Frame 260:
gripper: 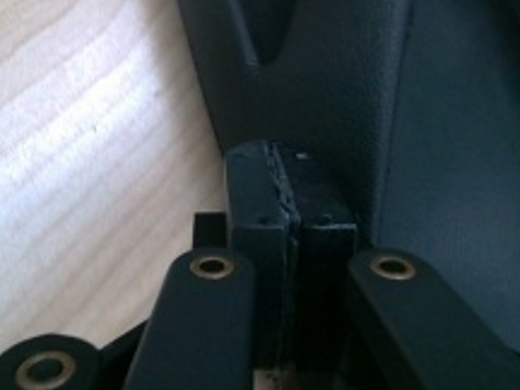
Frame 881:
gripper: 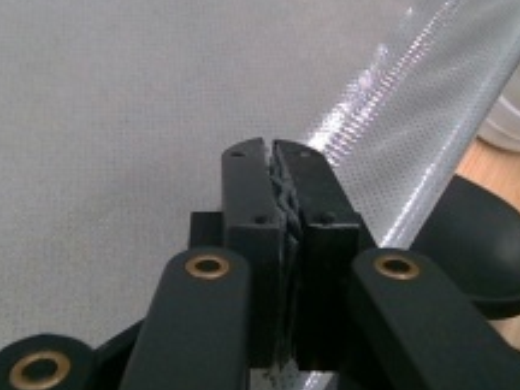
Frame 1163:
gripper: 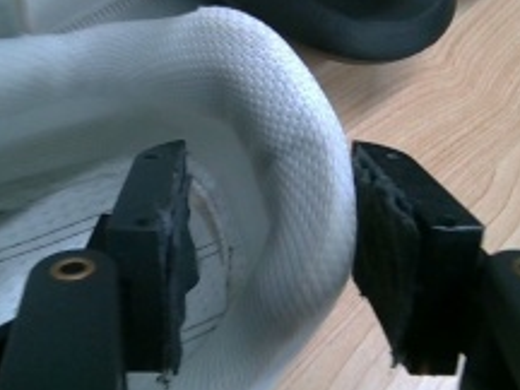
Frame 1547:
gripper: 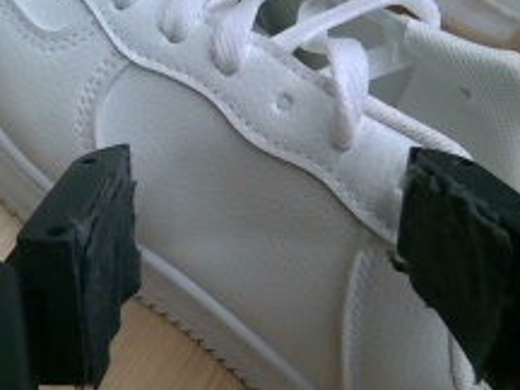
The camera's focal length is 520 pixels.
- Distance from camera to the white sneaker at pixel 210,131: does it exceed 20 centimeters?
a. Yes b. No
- b
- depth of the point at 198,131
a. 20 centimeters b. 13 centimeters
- b
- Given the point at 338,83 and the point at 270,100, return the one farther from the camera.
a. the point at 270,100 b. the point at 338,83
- a
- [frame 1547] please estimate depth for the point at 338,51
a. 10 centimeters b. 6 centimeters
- a
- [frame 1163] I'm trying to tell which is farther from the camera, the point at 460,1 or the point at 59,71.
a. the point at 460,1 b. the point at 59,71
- a
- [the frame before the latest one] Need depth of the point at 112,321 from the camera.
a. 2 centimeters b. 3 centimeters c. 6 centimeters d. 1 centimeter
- c
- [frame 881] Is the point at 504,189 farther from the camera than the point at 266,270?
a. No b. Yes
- b
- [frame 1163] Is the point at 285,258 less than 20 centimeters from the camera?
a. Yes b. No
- a
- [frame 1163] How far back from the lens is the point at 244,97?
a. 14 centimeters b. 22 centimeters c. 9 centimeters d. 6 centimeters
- c
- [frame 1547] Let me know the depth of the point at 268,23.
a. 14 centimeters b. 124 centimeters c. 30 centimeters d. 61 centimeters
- a
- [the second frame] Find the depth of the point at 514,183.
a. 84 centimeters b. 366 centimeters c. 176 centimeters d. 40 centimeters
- d
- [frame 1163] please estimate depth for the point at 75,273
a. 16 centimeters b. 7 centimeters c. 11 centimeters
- b
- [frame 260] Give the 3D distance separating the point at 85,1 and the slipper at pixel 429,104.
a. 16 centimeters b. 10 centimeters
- b
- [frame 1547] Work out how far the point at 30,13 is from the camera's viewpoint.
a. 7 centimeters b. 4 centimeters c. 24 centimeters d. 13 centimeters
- d
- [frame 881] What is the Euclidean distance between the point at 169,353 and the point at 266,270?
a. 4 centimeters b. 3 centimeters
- b
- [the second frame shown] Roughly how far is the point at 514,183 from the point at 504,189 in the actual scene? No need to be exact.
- 1 centimeter
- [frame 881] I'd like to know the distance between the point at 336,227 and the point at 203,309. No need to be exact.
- 3 centimeters
